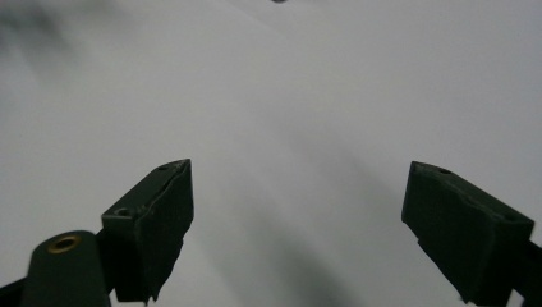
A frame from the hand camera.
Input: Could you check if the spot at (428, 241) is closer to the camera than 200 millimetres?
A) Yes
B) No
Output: A)
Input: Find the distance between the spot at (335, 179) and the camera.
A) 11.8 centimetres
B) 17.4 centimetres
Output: B)
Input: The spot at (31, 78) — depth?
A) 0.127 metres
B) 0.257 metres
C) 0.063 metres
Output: B)
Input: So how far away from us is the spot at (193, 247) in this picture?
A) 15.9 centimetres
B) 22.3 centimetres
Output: A)
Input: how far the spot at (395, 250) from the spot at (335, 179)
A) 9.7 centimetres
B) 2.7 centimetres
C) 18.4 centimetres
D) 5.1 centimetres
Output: D)
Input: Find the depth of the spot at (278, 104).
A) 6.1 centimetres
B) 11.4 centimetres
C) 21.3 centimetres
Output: C)
